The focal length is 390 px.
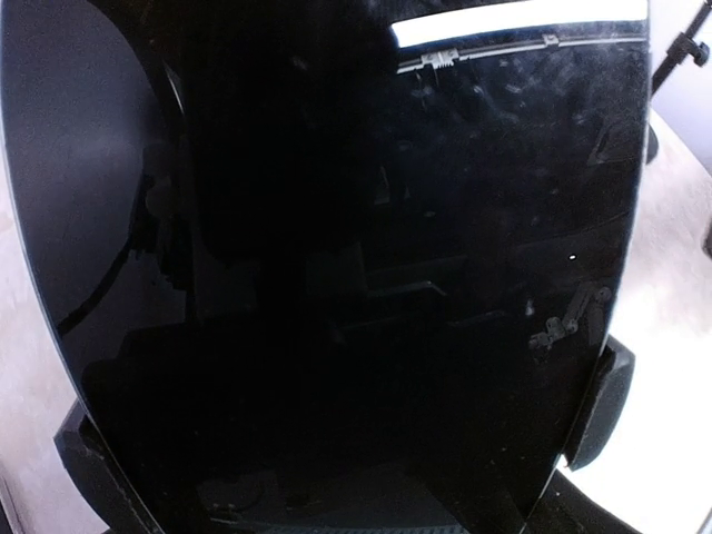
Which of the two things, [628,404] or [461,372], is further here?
[628,404]

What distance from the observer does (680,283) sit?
286 mm

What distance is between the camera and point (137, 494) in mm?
61

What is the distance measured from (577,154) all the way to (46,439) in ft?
0.933

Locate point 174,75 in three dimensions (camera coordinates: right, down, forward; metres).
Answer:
(-0.021, -0.023, 0.039)

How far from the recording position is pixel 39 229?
0.045 meters

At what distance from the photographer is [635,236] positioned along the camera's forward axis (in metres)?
0.301

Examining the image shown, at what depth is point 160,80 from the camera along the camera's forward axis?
0.128 ft

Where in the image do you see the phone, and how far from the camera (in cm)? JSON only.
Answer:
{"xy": [367, 224], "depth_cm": 4.6}

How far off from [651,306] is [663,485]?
5.89 inches

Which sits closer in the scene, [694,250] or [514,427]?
[514,427]

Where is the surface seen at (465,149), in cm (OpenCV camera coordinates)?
(1.3, -1.4, 4.3)

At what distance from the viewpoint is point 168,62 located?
0.125 ft

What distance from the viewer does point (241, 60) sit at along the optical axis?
3.9 centimetres

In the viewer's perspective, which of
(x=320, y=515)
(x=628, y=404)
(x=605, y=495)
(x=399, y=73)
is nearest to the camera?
(x=399, y=73)

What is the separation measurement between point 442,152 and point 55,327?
0.063 metres

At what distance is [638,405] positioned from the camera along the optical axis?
0.746 ft

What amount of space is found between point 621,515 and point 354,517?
0.832 feet
